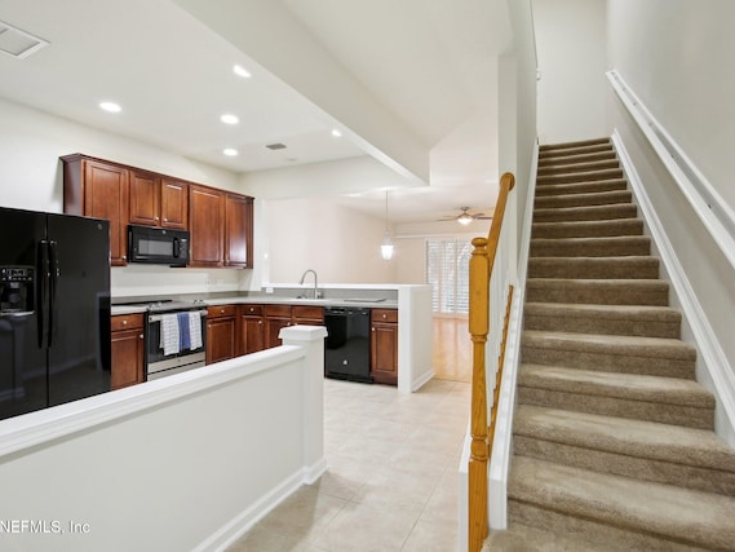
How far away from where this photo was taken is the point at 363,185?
16.7 ft

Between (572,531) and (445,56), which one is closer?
(572,531)

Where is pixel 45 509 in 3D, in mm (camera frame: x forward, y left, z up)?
(1212, 990, -719)

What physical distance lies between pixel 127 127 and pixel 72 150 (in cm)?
54

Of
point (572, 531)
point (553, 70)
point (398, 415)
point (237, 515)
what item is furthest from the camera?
point (553, 70)

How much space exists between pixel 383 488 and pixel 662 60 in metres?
3.35

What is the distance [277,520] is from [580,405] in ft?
5.52

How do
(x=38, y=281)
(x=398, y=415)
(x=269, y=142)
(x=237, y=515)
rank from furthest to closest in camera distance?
1. (x=269, y=142)
2. (x=398, y=415)
3. (x=38, y=281)
4. (x=237, y=515)

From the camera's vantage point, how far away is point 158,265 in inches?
184

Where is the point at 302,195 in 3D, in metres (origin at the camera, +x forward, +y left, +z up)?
(5.45, 0.89, 1.09)

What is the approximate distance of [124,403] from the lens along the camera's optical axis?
1.43 m

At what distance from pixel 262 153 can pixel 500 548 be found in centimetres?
453

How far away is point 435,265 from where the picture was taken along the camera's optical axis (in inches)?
444

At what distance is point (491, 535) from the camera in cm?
162

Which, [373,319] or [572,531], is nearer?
[572,531]

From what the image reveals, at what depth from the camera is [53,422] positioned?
1.23m

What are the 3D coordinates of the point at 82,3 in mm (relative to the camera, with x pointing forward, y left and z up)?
(2091, 1513, 1444)

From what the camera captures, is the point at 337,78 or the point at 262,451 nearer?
the point at 262,451

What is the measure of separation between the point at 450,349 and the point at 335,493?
4.50 meters

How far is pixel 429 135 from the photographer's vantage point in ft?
14.5

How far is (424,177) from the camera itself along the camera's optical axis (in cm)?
480

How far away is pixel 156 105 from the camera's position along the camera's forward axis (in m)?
3.42

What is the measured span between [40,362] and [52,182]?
1.83 meters
